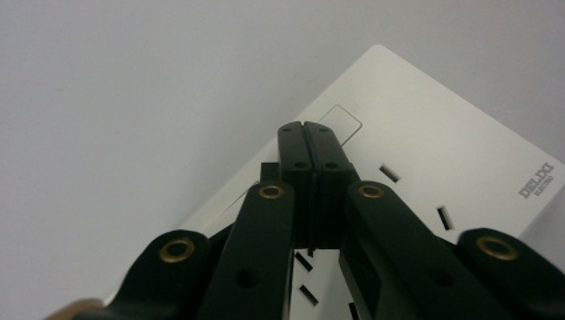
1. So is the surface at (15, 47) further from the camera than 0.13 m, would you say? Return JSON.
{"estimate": true}
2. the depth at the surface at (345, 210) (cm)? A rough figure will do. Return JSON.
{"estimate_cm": 8}
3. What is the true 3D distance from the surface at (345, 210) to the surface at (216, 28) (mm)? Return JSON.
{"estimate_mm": 148}
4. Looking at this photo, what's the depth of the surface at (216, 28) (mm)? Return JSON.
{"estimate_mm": 177}
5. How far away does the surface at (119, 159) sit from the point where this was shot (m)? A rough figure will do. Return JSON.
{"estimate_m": 0.16}
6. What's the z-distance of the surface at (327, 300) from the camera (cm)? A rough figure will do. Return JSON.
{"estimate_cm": 10}
